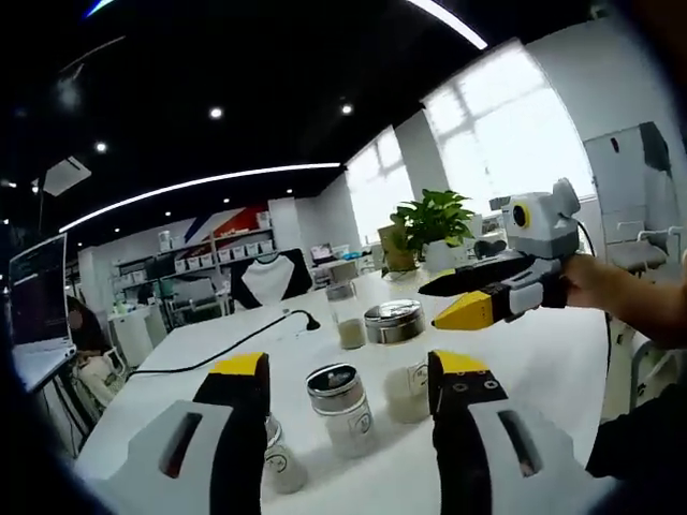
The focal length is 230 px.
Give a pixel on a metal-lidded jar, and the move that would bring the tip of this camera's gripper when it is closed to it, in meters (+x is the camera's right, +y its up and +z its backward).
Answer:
(394, 320), offset (0.038, -0.002, -0.048)

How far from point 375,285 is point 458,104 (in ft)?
8.188

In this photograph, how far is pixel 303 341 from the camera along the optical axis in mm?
480

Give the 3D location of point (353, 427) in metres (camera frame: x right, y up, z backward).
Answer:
(0.003, -0.137, -0.141)

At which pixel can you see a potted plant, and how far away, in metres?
(432, 223), 0.929 metres

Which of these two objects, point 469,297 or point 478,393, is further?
point 469,297

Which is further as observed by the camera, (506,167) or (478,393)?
(506,167)

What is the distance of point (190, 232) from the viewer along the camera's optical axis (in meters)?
4.335

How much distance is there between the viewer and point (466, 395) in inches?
2.42

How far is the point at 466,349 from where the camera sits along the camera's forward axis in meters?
0.284

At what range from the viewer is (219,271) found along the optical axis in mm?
4329

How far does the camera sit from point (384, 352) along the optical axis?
0.177 m

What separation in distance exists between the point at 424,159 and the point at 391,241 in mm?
2109

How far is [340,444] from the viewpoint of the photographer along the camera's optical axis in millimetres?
143

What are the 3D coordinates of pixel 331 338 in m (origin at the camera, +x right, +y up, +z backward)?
(-0.042, -0.183, -0.470)

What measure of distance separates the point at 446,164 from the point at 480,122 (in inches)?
28.78

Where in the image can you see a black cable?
(231, 346)

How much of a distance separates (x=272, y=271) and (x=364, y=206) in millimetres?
3279

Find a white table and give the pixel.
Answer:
(537, 354)

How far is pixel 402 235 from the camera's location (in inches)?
41.39

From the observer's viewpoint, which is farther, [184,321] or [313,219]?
[313,219]
